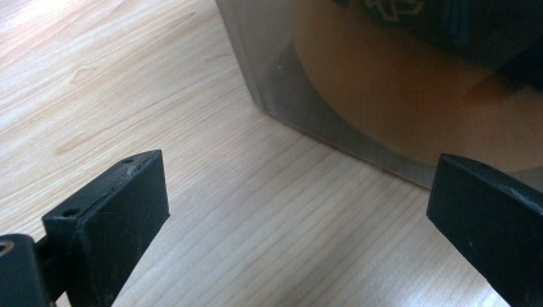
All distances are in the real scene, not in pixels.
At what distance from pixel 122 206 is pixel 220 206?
87 mm

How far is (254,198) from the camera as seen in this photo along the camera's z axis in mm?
153

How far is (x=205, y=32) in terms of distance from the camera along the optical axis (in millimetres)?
223

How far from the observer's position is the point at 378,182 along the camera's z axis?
153mm

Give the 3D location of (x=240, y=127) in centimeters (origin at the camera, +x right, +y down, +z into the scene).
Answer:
(-1.9, -1.6, 17.6)

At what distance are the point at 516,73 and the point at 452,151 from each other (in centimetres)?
3.2

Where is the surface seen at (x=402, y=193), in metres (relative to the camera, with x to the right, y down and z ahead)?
(0.071, 0.022, 0.149)

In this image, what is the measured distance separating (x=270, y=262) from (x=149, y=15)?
0.747ft

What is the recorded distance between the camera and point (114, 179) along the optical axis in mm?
70

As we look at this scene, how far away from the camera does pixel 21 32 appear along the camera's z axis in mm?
242

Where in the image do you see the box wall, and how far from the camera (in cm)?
(270,83), 14.7 cm

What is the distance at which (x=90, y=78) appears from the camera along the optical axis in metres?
0.208

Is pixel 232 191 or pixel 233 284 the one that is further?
pixel 232 191

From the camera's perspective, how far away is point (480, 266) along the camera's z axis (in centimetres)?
7.5

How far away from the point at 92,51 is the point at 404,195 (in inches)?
9.86

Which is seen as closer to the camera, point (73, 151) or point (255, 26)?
point (255, 26)

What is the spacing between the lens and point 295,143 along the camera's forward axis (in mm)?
168

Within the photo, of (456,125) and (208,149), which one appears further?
(208,149)
